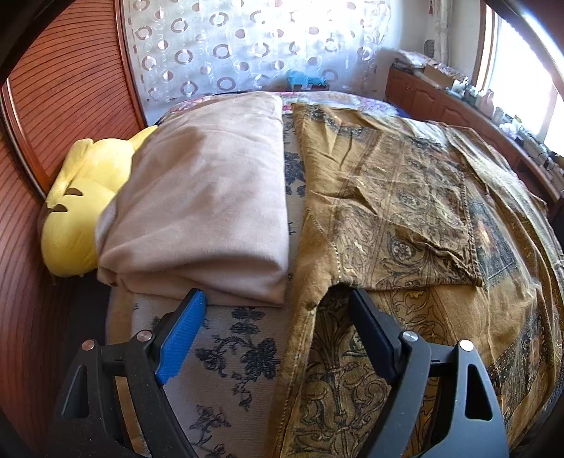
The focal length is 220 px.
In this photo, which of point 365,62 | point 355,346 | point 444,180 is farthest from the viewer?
point 365,62

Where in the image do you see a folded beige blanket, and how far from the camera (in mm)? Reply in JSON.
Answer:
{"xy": [212, 204], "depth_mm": 116}

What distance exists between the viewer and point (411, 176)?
18.2 cm

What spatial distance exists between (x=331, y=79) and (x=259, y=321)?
2.037 m

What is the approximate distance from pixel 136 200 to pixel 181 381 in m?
0.115

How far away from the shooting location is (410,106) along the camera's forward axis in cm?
135.7

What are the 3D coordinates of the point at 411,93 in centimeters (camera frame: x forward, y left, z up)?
(128.2, -114.7, 123.5)

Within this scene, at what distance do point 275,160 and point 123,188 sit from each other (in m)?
0.126

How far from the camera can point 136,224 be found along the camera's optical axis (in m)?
0.111

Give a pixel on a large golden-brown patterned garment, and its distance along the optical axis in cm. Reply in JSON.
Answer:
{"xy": [405, 218], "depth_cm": 14.5}

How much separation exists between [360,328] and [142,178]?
0.561 feet

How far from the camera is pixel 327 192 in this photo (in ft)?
0.485

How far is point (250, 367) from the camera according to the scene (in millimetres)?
95

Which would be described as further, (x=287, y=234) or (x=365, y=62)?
(x=365, y=62)

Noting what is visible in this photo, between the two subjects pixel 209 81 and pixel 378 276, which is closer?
pixel 378 276

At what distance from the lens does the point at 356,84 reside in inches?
59.79

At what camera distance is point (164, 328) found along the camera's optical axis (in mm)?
74

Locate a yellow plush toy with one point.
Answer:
(81, 204)

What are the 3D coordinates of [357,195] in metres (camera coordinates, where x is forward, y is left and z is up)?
(0.154, -0.061, 0.032)

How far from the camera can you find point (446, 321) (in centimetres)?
9.8
